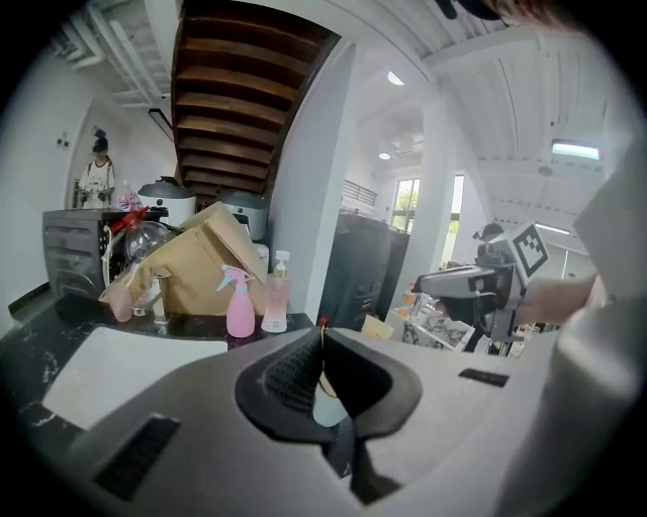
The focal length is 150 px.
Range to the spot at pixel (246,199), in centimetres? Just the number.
130.8

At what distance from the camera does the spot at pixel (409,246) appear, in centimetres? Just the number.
121.0

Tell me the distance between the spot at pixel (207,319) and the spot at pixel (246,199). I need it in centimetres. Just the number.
122.0

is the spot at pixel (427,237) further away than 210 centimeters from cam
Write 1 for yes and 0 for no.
0

